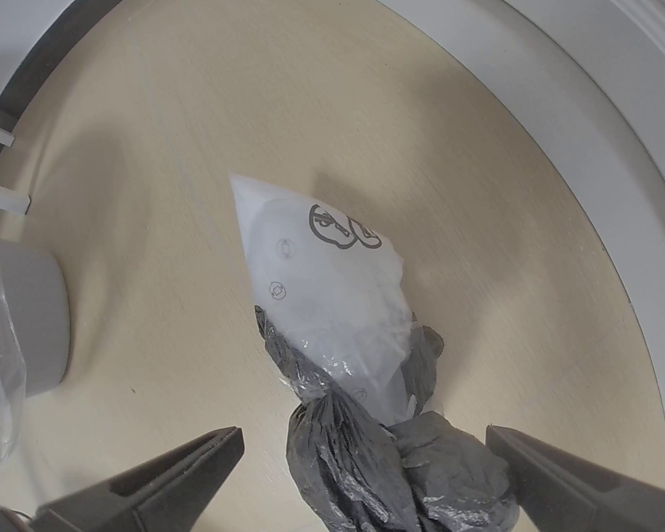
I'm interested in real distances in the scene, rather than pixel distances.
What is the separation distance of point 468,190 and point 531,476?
0.184 metres

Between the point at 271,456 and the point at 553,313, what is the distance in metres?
0.249

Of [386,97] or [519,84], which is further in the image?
[386,97]

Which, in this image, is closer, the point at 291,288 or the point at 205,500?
the point at 205,500

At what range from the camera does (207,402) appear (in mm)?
189

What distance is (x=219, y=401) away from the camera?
18.7cm

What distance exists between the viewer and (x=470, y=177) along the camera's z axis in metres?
0.183

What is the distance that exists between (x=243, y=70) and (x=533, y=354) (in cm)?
36.8

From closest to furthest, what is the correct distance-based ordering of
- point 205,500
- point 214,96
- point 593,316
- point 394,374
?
1. point 205,500
2. point 394,374
3. point 593,316
4. point 214,96

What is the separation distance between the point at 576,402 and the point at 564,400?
0.55 inches

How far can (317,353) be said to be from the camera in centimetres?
10.2

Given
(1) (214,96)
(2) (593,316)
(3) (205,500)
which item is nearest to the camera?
(3) (205,500)

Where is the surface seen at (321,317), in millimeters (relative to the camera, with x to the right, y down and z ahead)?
(-4, 20, 104)

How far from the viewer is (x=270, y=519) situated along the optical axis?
0.538ft

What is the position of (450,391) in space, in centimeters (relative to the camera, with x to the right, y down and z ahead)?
(8.3, 8.8, 16.2)

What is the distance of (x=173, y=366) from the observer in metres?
0.199

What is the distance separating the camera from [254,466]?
17.5 cm

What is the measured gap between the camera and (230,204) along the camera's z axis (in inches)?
8.31

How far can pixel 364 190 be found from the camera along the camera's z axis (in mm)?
194

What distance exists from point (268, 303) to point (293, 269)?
0.018 metres

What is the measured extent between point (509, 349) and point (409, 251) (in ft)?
0.342

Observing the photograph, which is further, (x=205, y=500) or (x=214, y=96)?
(x=214, y=96)

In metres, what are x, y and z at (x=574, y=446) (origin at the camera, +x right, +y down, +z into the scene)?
(0.203, 0.147, 0.134)
